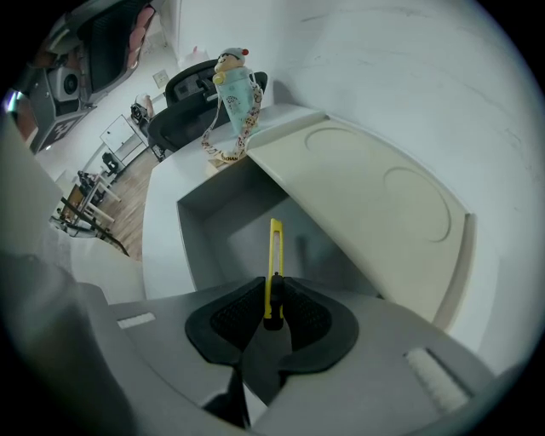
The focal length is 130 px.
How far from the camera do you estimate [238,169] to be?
0.511 feet

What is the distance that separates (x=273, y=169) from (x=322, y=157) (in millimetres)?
50

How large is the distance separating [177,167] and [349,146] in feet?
1.361

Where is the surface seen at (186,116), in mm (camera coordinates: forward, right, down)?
(317, -296, -331)

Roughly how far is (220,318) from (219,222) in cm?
14.0

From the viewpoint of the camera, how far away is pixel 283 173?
0.113 metres

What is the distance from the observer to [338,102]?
284 mm

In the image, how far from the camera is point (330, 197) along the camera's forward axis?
9.3 centimetres

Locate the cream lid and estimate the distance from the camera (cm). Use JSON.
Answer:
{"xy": [374, 201], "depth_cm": 8.5}

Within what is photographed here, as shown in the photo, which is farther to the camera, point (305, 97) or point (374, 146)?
point (305, 97)

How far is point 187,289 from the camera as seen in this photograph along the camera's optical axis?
14.1cm

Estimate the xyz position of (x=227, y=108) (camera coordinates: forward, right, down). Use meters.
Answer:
(0.250, -0.113, -0.259)

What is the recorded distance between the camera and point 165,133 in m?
0.317

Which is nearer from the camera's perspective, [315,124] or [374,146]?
[374,146]

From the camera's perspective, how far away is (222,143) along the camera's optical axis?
32.3 cm

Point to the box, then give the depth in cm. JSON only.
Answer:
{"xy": [224, 222], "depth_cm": 17.3}

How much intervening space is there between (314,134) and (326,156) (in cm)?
4.9

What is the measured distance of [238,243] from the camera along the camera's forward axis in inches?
6.14

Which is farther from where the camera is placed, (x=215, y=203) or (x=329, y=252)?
(x=215, y=203)
